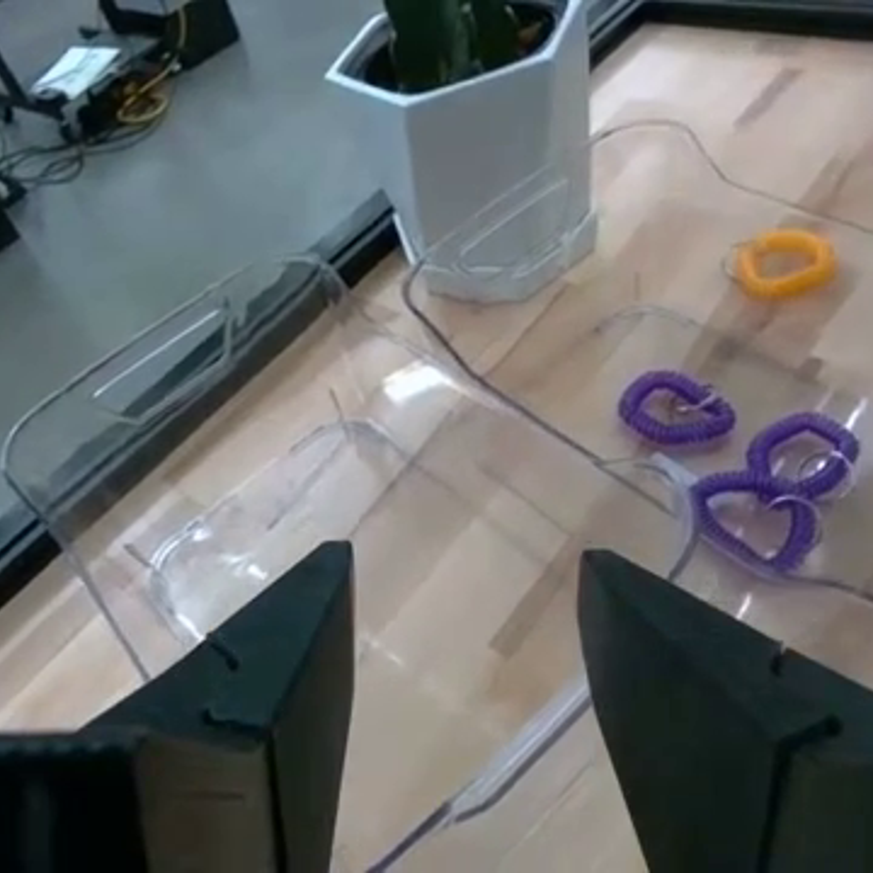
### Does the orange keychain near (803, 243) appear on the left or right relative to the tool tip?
right

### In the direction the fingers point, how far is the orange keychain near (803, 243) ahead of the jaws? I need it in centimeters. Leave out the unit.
36.4

